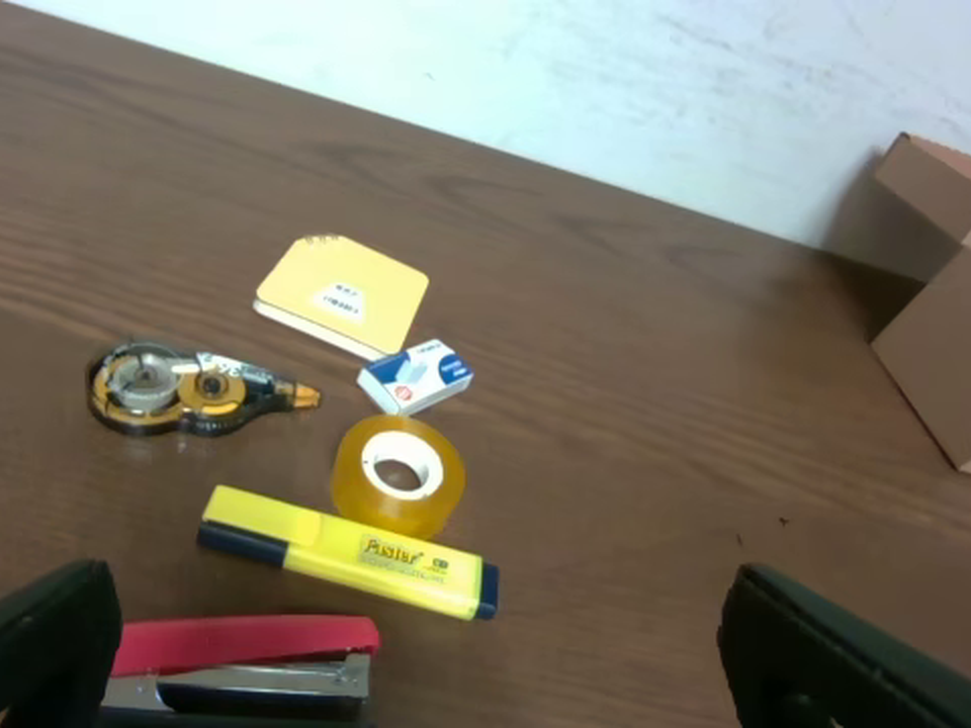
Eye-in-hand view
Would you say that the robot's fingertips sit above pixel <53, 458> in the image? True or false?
false
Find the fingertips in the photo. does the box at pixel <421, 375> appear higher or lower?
higher
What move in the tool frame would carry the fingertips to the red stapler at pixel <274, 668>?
4.4 cm to the left, 10.6 cm down and 7.4 cm forward
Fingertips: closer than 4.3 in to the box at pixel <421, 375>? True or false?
false
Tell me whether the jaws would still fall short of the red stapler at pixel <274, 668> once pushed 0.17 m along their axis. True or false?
false
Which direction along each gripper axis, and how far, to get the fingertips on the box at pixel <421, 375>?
0.3 cm to the right, 7.6 cm down and 22.1 cm forward
